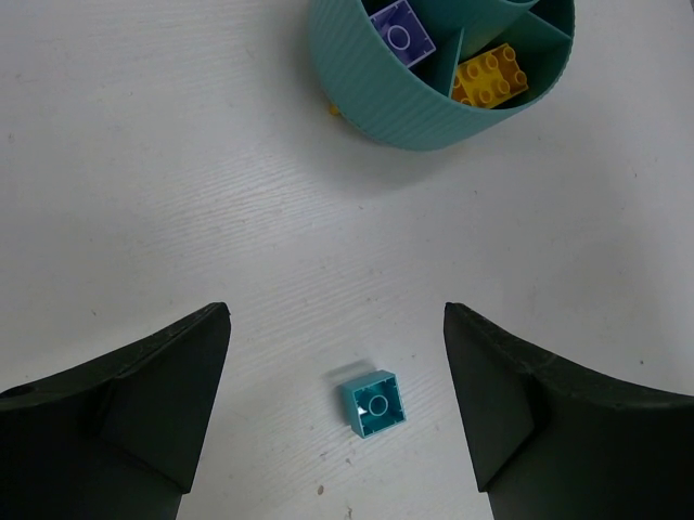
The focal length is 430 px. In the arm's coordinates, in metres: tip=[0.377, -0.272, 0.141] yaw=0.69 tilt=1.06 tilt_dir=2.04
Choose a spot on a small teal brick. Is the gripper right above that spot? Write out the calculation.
Small teal brick: pixel (372, 401)
Going straight down, the gripper lands at: (266, 316)
Error right in the image ≈ 0.067 m
Error up in the image ≈ -0.055 m
Image right, in the arm's axes = (cos(yaw), sin(yaw)) = (cos(0.69), sin(0.69)) = (0.771, 0.637)
Image up, in the arm's axes = (-sin(yaw), cos(yaw)) = (-0.637, 0.771)
Move = error right × image right + error up × image up = 0.067 × (0.771, 0.637) + (-0.055) × (-0.637, 0.771) = (0.087, 0.000) m
Goal = tip + move = (0.377, -0.272) + (0.087, 0.000) = (0.464, -0.272) m
Length of the move = √(0.087² + 0.000²) = 0.087 m
Lined up (within 0.02 m)? 0.087 ≥ 0.02, so no
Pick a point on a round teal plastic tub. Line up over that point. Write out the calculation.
Round teal plastic tub: pixel (376, 92)
Going straight down, the gripper lands at: (266, 316)
Error right in the image ≈ 0.043 m
Error up in the image ≈ 0.120 m
Image right, in the arm's axes = (cos(yaw), sin(yaw)) = (cos(0.69), sin(0.69)) = (0.771, 0.637)
Image up, in the arm's axes = (-sin(yaw), cos(yaw)) = (-0.637, 0.771)
Move = error right × image right + error up × image up = 0.043 × (0.771, 0.637) + 0.120 × (-0.637, 0.771) = (-0.043, 0.120) m
Goal = tip + move = (0.377, -0.272) + (-0.043, 0.120) = (0.334, -0.152) m
Length of the move = √((-0.043)² + 0.120²) = 0.127 m
Lined up already (within 0.02 m)? 0.127 ≥ 0.02, so no
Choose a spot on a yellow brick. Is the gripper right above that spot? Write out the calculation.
Yellow brick: pixel (490, 78)
Going straight down, the gripper lands at: (266, 316)
Error right in the image ≈ 0.116 m
Error up in the image ≈ 0.141 m
Image right, in the arm's axes = (cos(yaw), sin(yaw)) = (cos(0.69), sin(0.69)) = (0.771, 0.637)
Image up, in the arm's axes = (-sin(yaw), cos(yaw)) = (-0.637, 0.771)
Move = error right × image right + error up × image up = 0.116 × (0.771, 0.637) + 0.141 × (-0.637, 0.771) = (0.000, 0.183) m
Goal = tip + move = (0.377, -0.272) + (0.000, 0.183) = (0.377, -0.089) m
Length of the move = √(0.000² + 0.183²) = 0.183 m
Lined up (within 0.02 m)? 0.183 ≥ 0.02, so no
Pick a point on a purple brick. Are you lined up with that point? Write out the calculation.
Purple brick: pixel (396, 22)
Going straight down, the gripper lands at: (266, 316)
Error right in the image ≈ 0.050 m
Error up in the image ≈ 0.155 m
Image right, in the arm's axes = (cos(yaw), sin(yaw)) = (cos(0.69), sin(0.69)) = (0.771, 0.637)
Image up, in the arm's axes = (-sin(yaw), cos(yaw)) = (-0.637, 0.771)
Move = error right × image right + error up × image up = 0.050 × (0.771, 0.637) + 0.155 × (-0.637, 0.771) = (-0.060, 0.151) m
Goal = tip + move = (0.377, -0.272) + (-0.060, 0.151) = (0.317, -0.121) m
Length of the move = √((-0.060)² + 0.151²) = 0.162 m
Lined up (within 0.02 m)? 0.162 ≥ 0.02, so no
